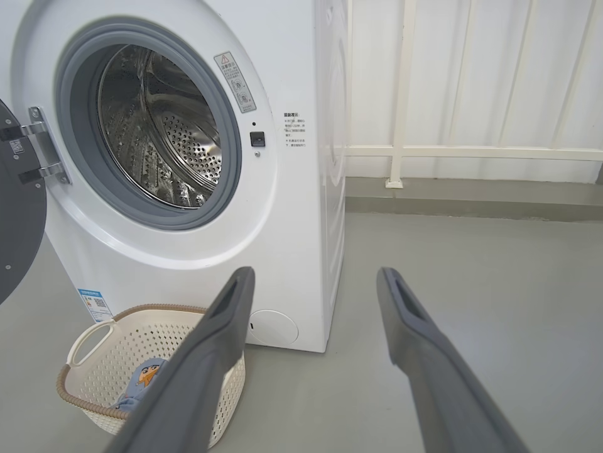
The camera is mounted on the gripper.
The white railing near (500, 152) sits 1.141m from the camera.
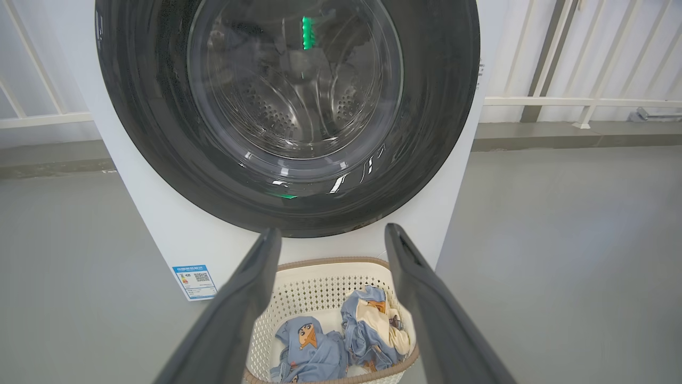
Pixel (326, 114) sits 0.432m from the camera.
